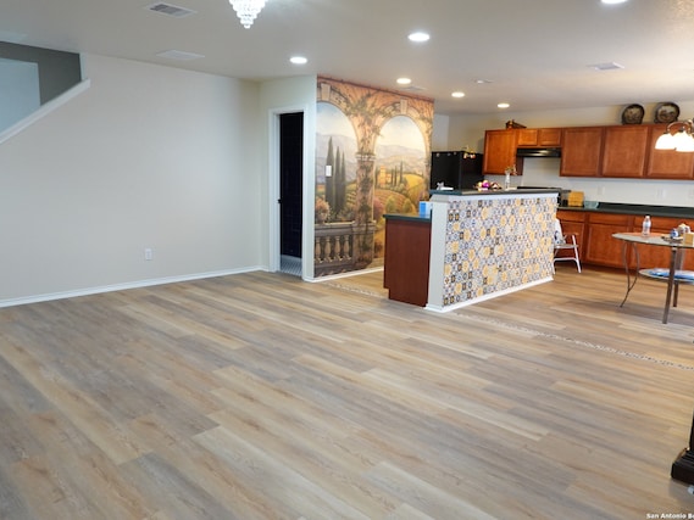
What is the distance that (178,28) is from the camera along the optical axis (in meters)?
3.97

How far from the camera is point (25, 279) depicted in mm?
4953

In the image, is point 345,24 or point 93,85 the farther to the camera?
point 93,85

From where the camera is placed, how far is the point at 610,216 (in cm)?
706

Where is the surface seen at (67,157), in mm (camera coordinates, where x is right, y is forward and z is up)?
(-2750, 5045, 1010)

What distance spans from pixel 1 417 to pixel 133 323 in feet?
5.41

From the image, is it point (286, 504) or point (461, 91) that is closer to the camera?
point (286, 504)

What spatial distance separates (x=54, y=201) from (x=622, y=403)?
16.9ft

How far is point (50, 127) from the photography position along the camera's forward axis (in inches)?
193

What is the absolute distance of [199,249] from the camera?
6.20 m

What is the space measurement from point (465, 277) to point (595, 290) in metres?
1.97

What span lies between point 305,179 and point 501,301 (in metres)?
2.65

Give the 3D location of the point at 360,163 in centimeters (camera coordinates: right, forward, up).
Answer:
(18, 648, 124)

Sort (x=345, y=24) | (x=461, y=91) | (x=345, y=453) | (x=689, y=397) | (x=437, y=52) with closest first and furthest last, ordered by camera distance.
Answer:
(x=345, y=453), (x=689, y=397), (x=345, y=24), (x=437, y=52), (x=461, y=91)

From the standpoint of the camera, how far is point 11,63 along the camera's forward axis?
6.24 metres

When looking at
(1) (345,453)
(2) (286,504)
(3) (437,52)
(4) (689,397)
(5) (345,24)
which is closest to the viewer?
(2) (286,504)

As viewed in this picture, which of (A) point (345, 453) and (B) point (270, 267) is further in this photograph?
(B) point (270, 267)

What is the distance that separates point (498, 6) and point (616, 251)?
16.5 ft

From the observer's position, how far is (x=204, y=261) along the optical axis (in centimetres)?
628

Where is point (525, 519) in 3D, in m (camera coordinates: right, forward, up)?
(0.69, 1.93, -1.01)

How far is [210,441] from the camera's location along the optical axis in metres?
2.48

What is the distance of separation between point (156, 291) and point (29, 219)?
135 cm

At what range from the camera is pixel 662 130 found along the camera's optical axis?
664 centimetres
